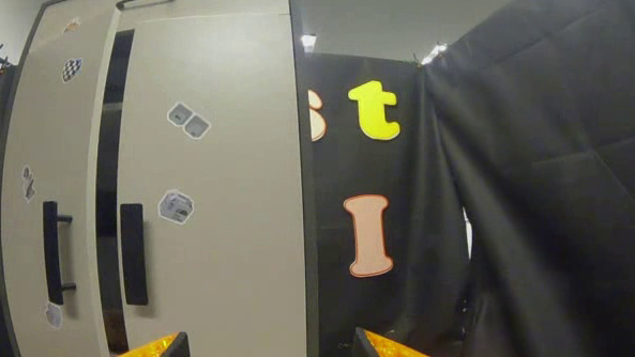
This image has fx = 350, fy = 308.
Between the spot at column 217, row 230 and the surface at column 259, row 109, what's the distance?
183 millimetres
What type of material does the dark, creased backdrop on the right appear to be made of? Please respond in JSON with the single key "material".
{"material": "fabric or a similar flexible sheet"}
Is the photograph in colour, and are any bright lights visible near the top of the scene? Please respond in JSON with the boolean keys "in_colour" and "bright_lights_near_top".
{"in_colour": true, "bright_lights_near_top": true}
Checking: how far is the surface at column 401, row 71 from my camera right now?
1380 millimetres
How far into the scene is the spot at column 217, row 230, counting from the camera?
387 millimetres
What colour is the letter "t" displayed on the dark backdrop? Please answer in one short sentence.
The letter "t" is bright yellow.
